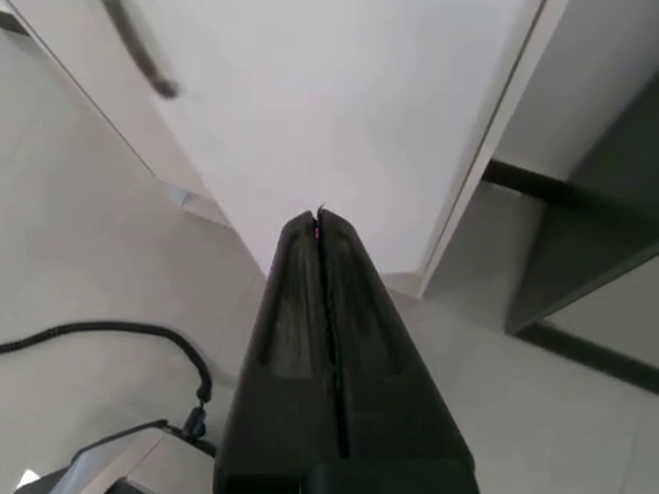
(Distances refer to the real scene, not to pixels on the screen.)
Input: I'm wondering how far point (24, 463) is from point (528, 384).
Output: 110.3 centimeters.
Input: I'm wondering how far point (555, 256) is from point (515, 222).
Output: 24.5 centimeters.
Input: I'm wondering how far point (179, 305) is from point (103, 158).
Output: 44.8 centimeters.
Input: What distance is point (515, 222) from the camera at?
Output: 110.3 centimeters.
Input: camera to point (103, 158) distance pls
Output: 120.2 centimeters.
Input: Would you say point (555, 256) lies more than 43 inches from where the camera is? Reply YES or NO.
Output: NO.
